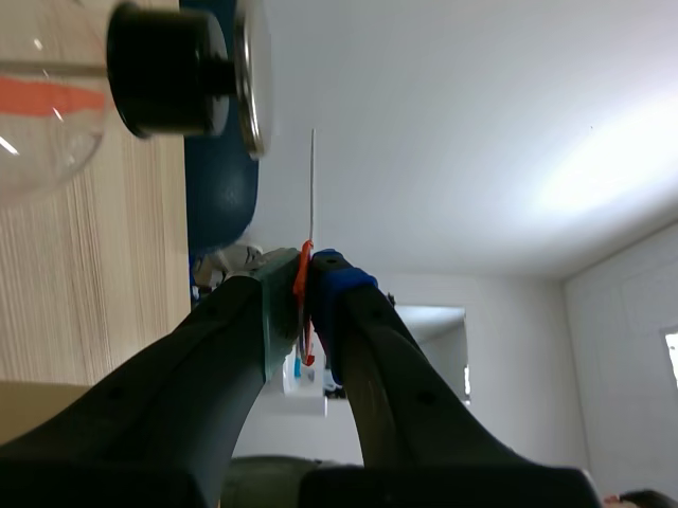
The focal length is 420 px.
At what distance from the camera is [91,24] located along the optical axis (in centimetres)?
29.0

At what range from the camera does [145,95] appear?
4.52 inches

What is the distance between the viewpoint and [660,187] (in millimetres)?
1582

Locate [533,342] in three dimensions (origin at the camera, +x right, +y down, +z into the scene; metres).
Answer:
(1.137, 0.552, 2.492)

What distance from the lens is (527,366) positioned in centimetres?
244.8

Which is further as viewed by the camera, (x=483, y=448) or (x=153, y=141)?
(x=153, y=141)

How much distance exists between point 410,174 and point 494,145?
325 millimetres

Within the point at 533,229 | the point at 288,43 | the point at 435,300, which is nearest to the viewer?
the point at 288,43

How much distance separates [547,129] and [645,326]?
1.243m

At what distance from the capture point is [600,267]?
227.0 centimetres

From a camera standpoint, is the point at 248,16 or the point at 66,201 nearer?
the point at 248,16

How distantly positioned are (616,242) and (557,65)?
132.5 cm

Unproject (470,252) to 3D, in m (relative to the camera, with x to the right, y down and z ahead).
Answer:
(0.681, 0.006, 2.253)

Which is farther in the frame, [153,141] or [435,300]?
[435,300]

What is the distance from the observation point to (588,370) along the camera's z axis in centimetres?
232.8

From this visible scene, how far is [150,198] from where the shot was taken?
40.3 cm

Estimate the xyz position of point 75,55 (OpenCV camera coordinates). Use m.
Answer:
(-0.180, -0.131, 0.273)

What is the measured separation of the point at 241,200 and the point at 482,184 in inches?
50.80

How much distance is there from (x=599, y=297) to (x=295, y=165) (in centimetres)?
183.8

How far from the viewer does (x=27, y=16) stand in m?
0.230

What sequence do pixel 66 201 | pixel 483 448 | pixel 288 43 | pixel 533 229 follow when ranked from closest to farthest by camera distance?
pixel 483 448 → pixel 66 201 → pixel 288 43 → pixel 533 229

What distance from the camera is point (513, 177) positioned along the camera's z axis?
1.578 metres

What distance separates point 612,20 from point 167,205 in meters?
1.104
